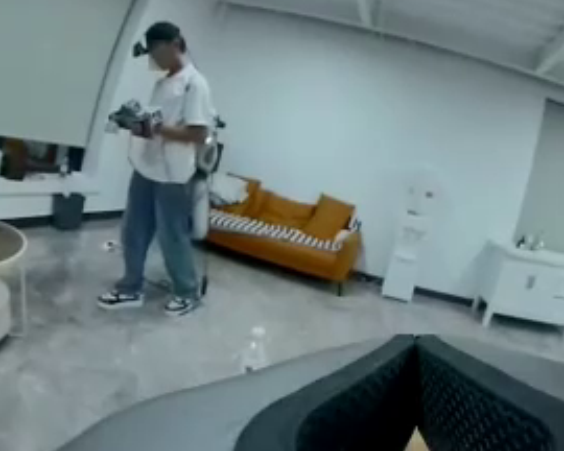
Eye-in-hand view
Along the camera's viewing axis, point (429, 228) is 269cm out.
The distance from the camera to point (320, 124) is 320cm.
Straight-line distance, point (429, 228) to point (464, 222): 47cm.
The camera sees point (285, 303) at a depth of 248cm.
